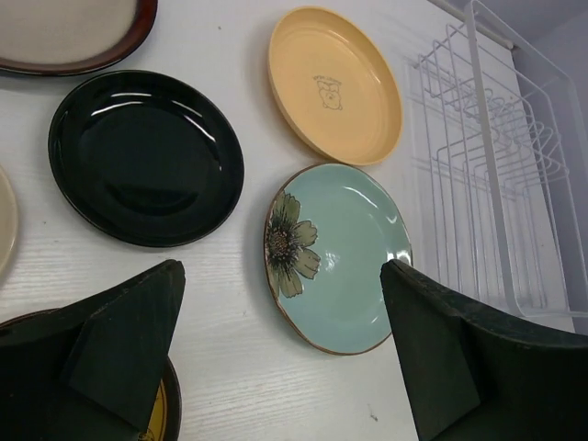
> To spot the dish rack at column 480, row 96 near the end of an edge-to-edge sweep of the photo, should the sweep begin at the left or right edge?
left
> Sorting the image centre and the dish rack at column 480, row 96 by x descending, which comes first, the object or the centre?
the object
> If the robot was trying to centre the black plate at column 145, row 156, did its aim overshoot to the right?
yes
